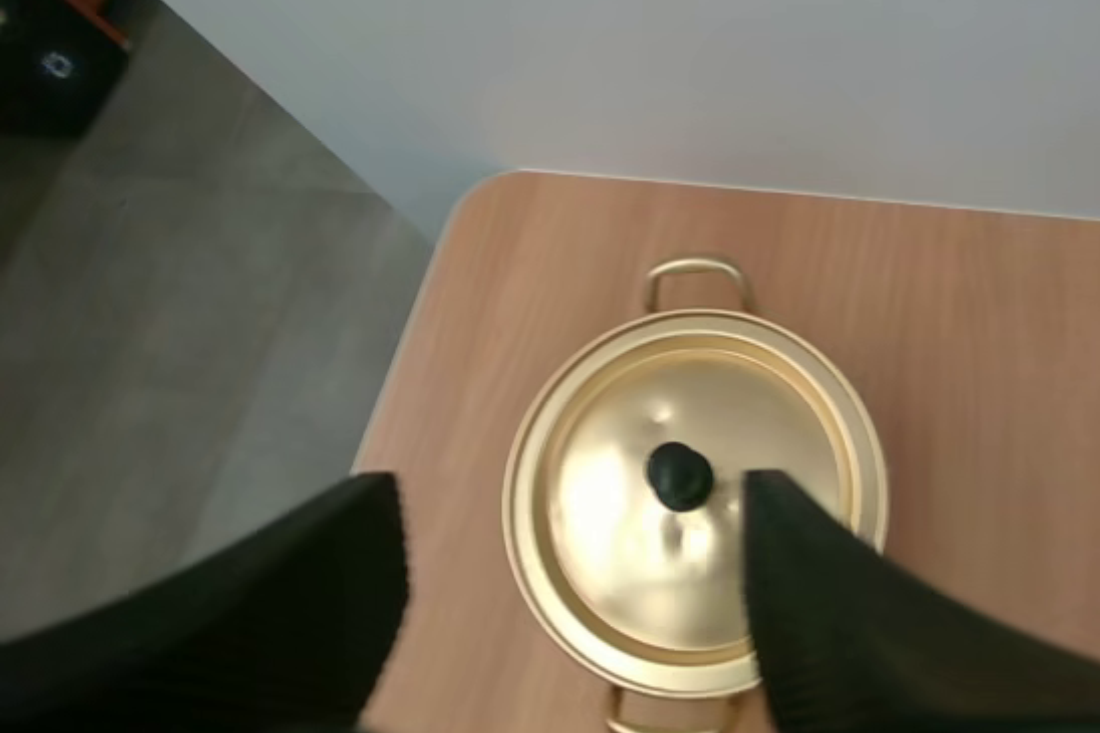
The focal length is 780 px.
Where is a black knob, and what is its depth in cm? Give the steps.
Position in the image: (681, 474)
Edges: (680, 442), (680, 511)
Apparent span = 511 - 442 = 69 px
Real span ~ 2.9 cm
Distance from the camera = focal length * real span / apparent span = 780 * 2.9 / 69 = 32.8 cm
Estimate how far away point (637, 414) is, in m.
0.371
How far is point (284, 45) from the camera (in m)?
0.463
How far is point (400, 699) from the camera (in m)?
0.408
